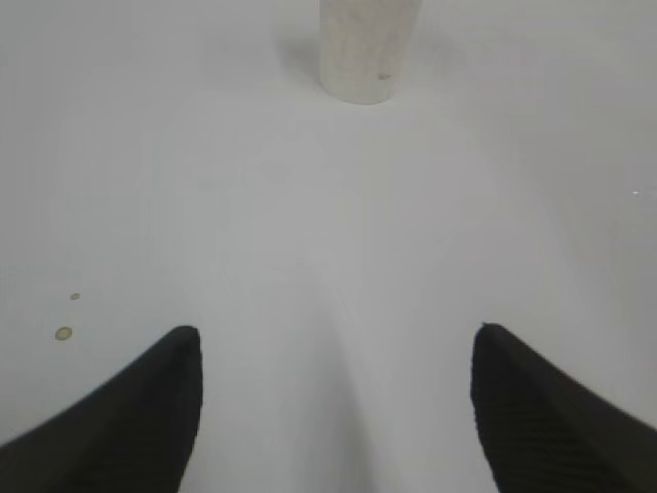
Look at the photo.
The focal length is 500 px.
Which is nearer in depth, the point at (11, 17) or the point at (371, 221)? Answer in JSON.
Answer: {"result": "point at (371, 221)"}
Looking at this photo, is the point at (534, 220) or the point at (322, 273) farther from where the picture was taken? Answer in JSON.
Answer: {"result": "point at (534, 220)"}
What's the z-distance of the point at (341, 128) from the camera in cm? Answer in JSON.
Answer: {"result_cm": 31.6}
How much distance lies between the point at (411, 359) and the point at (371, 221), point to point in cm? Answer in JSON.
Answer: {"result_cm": 8.0}
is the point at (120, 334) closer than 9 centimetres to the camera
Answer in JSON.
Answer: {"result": false}
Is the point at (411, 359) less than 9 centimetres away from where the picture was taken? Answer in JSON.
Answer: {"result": false}
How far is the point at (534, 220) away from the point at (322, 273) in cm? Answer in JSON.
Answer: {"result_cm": 12.4}
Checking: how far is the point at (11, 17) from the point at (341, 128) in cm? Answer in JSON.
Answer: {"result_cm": 25.4}
